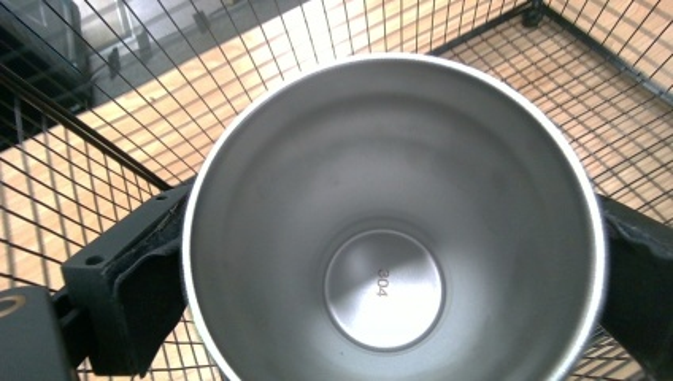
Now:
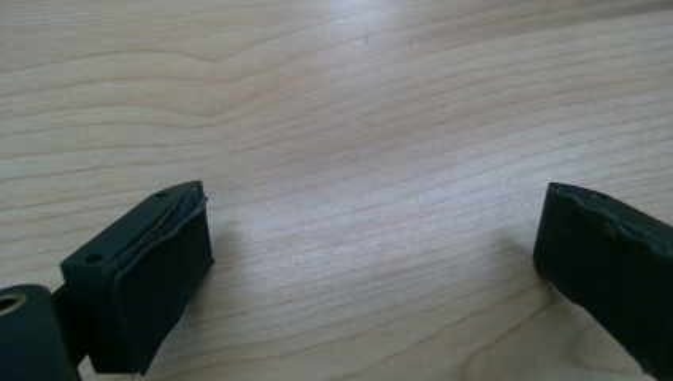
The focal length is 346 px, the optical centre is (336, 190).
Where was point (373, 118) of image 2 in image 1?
out of view
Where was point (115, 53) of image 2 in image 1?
out of view
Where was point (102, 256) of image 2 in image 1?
on the gripper
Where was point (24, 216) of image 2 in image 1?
out of view
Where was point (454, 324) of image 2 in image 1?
out of view
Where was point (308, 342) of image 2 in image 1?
out of view
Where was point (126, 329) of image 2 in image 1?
on the gripper
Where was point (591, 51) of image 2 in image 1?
out of view
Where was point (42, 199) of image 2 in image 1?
out of view
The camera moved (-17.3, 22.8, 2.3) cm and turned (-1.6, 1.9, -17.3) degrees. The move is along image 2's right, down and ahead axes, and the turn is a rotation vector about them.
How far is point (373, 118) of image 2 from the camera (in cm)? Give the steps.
Same point in image 1: out of view, so can't triangulate
Depth by eye ≈ 11.6 cm
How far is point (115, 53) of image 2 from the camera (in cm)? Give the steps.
Same point in image 1: out of view, so can't triangulate
Depth by eye ≈ 12.9 cm
